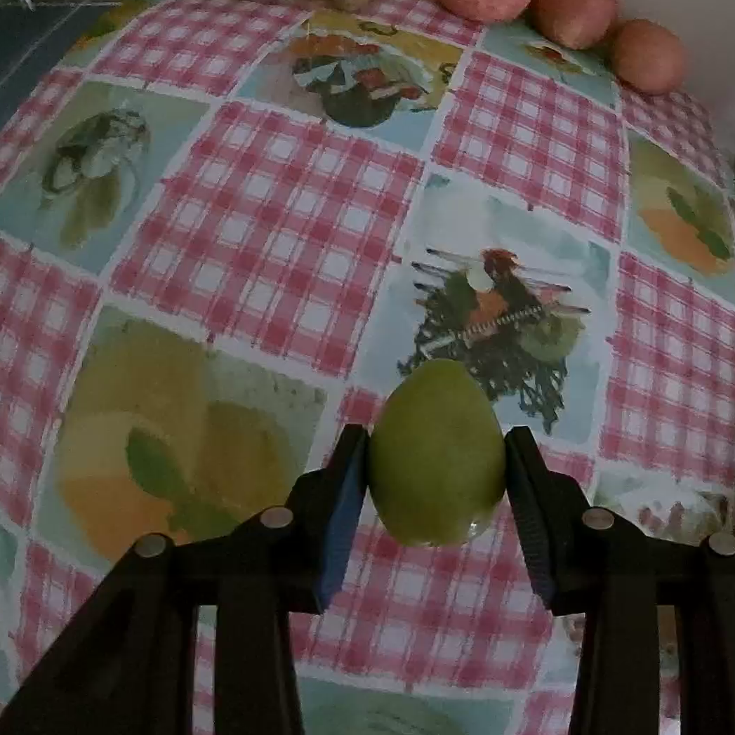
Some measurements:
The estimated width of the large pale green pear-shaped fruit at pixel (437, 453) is 1.4 inches.
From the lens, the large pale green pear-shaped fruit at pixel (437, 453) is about 4.0 inches away.
